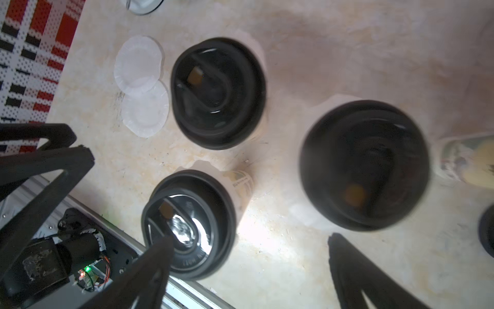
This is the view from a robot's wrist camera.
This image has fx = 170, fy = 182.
- Before grasping the black lid seen at (218, 83), should you move the gripper right?
- no
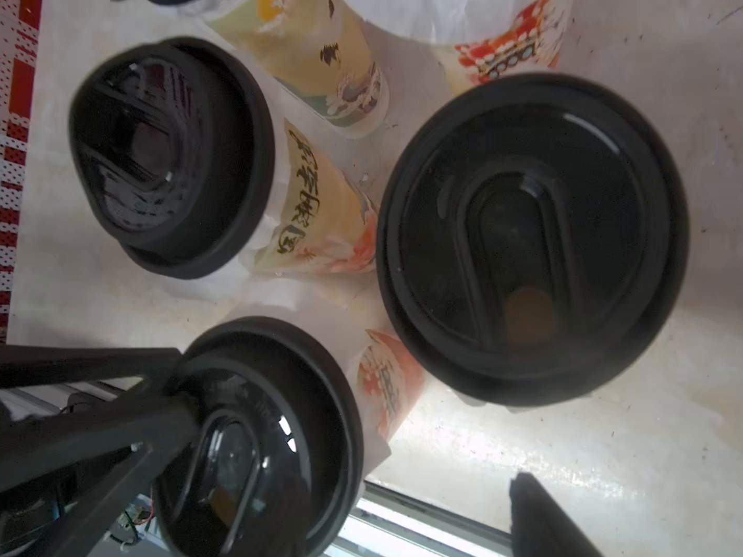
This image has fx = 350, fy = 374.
- Before grasping the black lid seen at (532, 222), should you move the gripper right?
- yes
